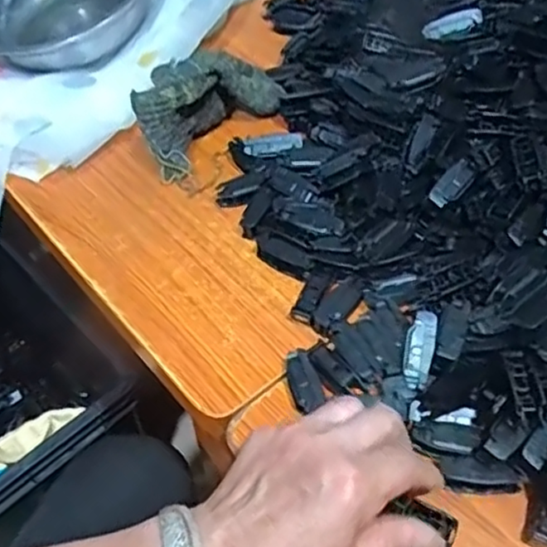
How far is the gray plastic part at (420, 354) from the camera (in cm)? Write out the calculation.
Edges: (427, 310), (411, 389)
Real size ≈ 5.0 cm
Size in the image = √((427 − 411)² + (389 − 310)²) = 81 px
Focal length ≈ 650 px
Depth = focal length × real size ÷ size in the image = 650 × 5.0 ÷ 81 = 40.1 cm
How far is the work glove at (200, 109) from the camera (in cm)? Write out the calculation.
Edges: (161, 174), (283, 88)
Real size ≈ 12.8 cm
Size in the image = √((283 − 161)² + (174 − 88)²) = 149 px
Depth = focal length × real size ÷ size in the image = 650 × 12.8 ÷ 149 = 55.8 cm
